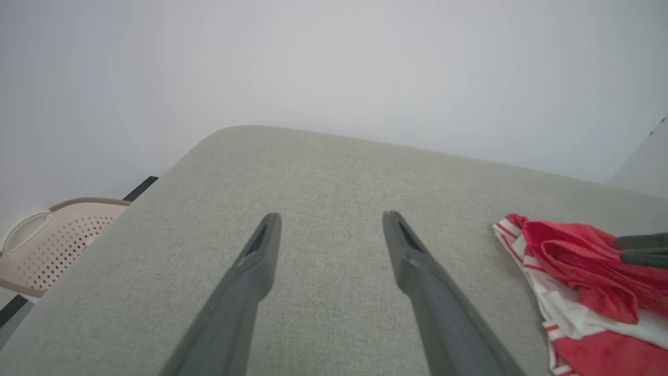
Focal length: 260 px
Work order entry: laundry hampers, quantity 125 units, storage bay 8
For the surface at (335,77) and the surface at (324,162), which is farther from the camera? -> The surface at (335,77)
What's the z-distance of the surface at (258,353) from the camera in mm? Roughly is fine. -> ~185 mm
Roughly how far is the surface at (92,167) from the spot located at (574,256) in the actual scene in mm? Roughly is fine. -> ~976 mm
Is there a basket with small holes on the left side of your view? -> Yes, there is
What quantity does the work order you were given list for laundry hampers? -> 125 units
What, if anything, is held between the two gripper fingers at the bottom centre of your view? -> Nothing
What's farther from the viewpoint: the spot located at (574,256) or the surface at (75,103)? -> The surface at (75,103)
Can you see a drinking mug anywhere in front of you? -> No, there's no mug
